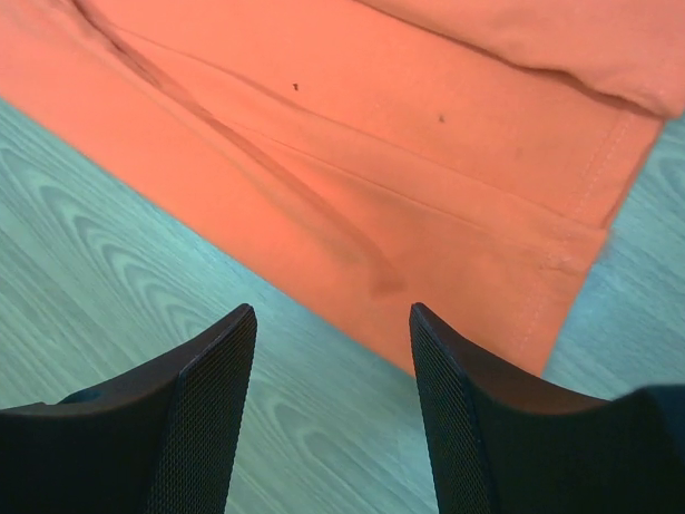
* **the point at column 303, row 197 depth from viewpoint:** 239mm
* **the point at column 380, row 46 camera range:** 228mm
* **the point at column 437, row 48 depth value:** 221mm
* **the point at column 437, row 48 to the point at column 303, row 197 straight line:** 102mm
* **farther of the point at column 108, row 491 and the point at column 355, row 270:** The point at column 355, row 270
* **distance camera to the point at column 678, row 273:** 194mm
